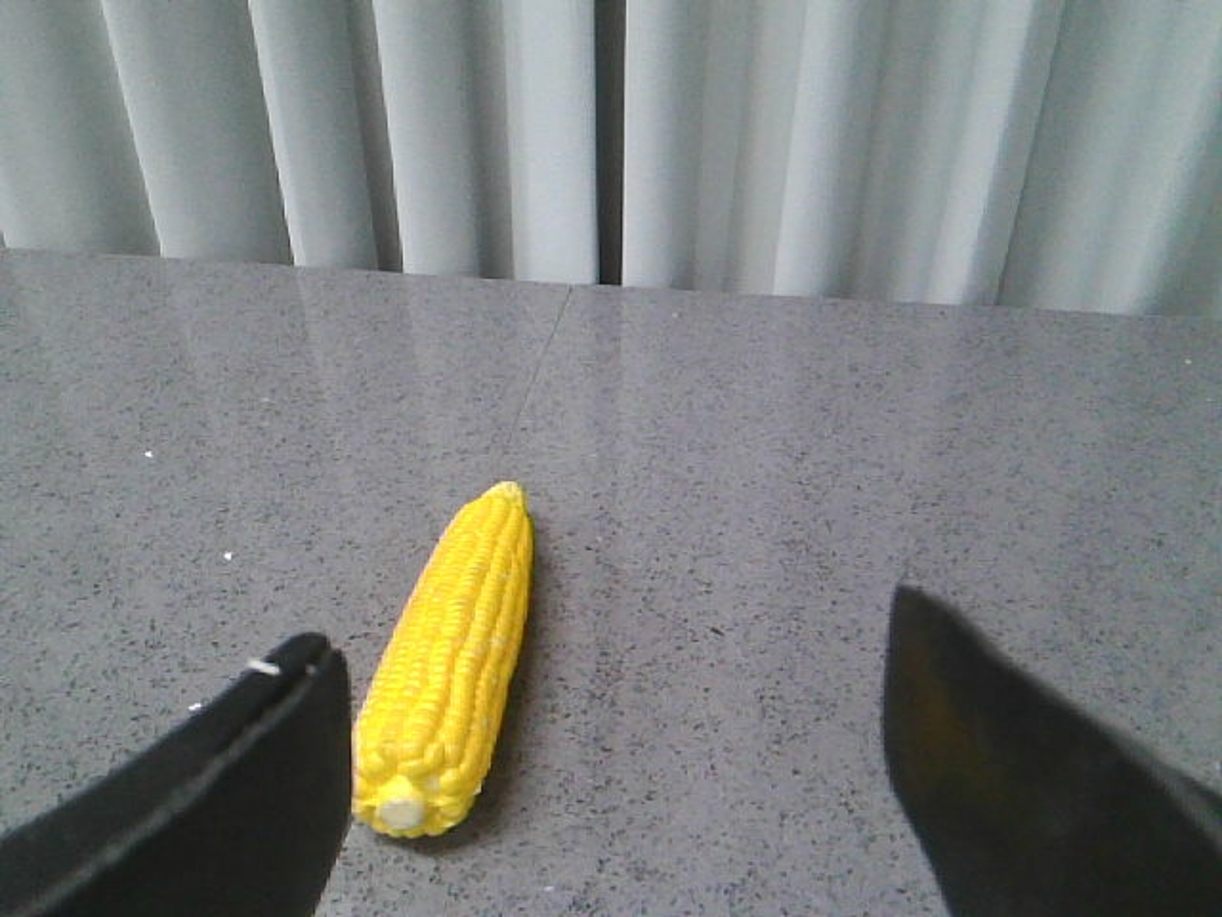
<question>Let's figure out how wide the corn near (426, 730) is.
A. 45 millimetres
B. 26 millimetres
C. 14 millimetres</question>
<answer>A</answer>
<question>Please report the distance between the lens and the corn near (426, 730).
A. 472 millimetres
B. 191 millimetres
C. 300 millimetres
D. 741 millimetres</question>
<answer>C</answer>
